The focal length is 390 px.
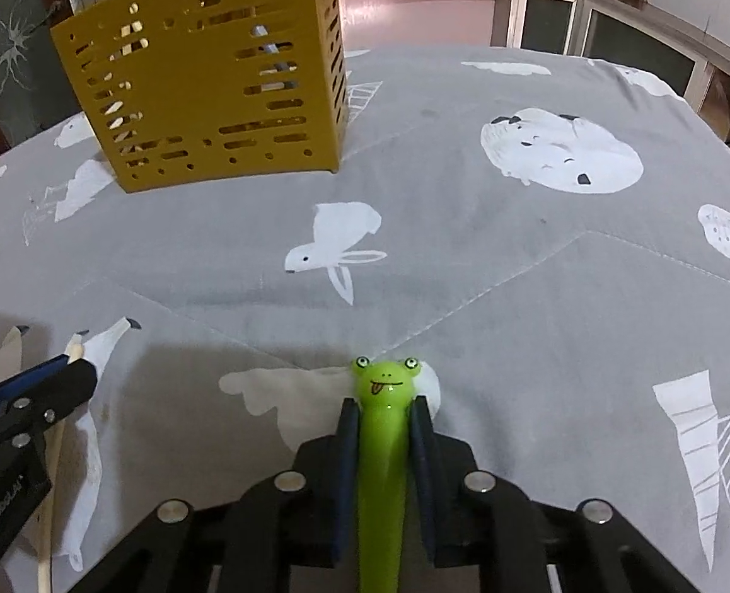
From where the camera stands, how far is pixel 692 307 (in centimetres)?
13.6

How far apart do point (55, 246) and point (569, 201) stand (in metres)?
0.313

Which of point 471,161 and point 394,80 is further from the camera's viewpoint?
point 394,80

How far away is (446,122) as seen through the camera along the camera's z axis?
22.5 cm

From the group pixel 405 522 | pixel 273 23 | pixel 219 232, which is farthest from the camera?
pixel 219 232

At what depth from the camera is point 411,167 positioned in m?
0.199

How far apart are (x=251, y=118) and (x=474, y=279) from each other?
0.138m

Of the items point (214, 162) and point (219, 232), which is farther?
point (214, 162)

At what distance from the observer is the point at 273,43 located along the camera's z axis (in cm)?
14.9

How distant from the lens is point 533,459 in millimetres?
111

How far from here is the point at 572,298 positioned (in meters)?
0.145

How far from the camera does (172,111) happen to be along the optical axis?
0.176 m

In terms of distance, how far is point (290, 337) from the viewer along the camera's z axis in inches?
5.75

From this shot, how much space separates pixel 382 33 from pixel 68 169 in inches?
39.67

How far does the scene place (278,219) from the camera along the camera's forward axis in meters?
0.185

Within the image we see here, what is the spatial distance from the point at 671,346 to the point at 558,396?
64 millimetres

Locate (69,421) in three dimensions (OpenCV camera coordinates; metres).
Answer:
(-0.132, 0.054, 0.128)

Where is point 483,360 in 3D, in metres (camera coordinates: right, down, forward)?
(0.043, 0.023, 0.134)

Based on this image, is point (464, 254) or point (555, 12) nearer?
point (464, 254)

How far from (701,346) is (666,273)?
0.138ft

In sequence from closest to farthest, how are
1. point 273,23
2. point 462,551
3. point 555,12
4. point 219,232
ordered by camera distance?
1. point 462,551
2. point 273,23
3. point 219,232
4. point 555,12

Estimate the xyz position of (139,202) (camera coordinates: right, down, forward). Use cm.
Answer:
(-14.2, -5.9, 20.9)

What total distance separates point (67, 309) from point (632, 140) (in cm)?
37.6
